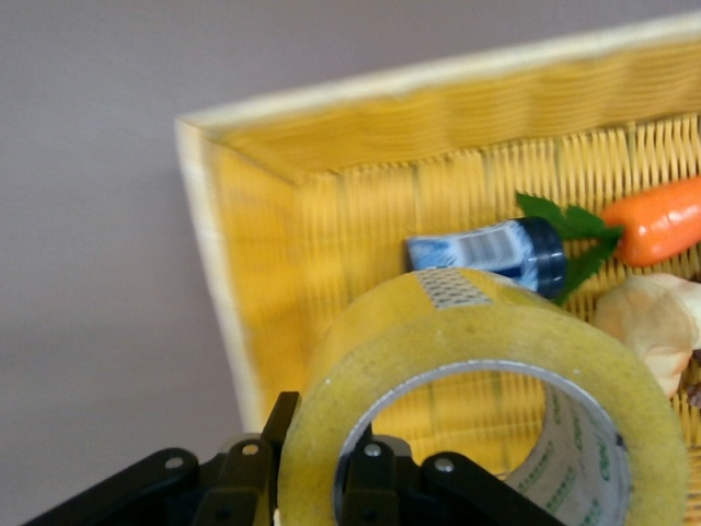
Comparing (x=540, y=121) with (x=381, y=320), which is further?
(x=540, y=121)

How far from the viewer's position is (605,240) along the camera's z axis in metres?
0.240

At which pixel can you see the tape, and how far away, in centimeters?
[460, 351], 11.2 centimeters

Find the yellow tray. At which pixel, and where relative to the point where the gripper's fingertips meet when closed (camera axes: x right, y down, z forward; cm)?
(237, 318), offset (-4.7, -3.3, 4.6)

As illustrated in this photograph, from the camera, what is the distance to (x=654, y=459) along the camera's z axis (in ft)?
0.374

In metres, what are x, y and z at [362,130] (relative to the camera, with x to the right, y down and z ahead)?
(0.004, -0.067, 0.211)

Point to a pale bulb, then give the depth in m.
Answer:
(652,318), 0.207 m

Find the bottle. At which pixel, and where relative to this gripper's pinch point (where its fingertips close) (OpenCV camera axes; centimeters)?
(493, 251), offset (8.3, -6.7, 5.4)

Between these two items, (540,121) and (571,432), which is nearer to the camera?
(571,432)

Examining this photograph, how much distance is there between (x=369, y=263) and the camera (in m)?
0.261

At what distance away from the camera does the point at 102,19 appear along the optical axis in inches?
9.49

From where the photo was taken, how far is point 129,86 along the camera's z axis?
247 millimetres

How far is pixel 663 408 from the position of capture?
0.111 metres

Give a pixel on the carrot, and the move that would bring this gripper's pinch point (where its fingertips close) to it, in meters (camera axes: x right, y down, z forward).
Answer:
[657, 219], offset (0.173, -0.084, 0.060)

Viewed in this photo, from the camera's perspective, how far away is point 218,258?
20.2 cm

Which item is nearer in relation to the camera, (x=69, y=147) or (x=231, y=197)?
(x=231, y=197)

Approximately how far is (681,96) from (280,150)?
218 millimetres

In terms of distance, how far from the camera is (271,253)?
0.235 m

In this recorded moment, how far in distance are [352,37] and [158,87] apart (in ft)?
0.385

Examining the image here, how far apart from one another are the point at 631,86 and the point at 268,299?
0.218 m

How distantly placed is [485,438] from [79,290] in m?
0.281

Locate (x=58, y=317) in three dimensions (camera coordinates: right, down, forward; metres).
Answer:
(-0.189, 0.034, 0.270)
